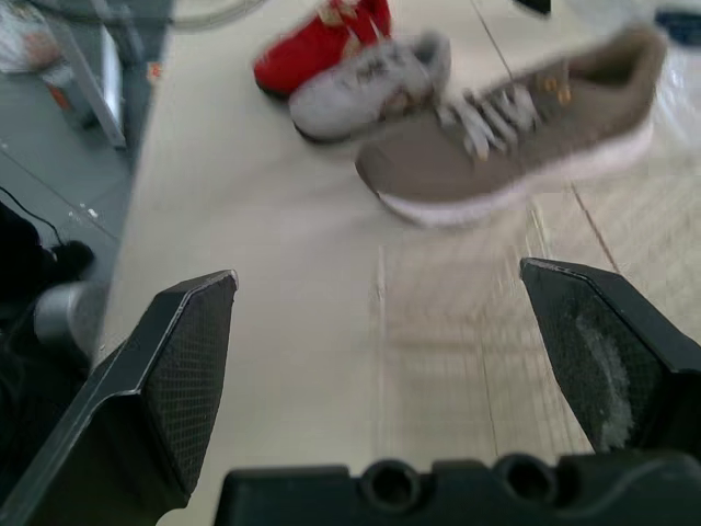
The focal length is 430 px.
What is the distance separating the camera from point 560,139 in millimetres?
323

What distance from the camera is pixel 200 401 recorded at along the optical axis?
77 mm

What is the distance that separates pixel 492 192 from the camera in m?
0.328

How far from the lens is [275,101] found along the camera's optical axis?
433 millimetres

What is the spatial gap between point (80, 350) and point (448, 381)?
0.320 m

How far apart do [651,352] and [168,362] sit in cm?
7.2

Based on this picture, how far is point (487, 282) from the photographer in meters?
0.324

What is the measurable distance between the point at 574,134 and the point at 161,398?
0.351 meters

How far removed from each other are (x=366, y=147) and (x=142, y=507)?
1.001 ft

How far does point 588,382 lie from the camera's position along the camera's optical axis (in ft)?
0.245

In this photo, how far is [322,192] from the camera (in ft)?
1.199

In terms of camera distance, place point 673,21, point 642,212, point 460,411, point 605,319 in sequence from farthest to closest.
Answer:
1. point 673,21
2. point 642,212
3. point 460,411
4. point 605,319

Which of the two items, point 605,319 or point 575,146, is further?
point 575,146

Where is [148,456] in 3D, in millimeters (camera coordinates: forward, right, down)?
(65, -31, 30)

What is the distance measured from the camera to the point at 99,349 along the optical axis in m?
0.291

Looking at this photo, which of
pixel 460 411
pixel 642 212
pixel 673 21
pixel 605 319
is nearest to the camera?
pixel 605 319

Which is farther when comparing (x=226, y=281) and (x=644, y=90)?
(x=644, y=90)

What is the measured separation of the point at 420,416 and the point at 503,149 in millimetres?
203

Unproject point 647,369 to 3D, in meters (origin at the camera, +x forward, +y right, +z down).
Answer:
(0.061, 0.044, 0.016)

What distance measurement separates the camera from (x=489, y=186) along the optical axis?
1.054ft

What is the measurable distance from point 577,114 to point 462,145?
3.72 inches

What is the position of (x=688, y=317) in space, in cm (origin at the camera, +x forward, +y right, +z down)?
(31.4, 25.7, 4.2)
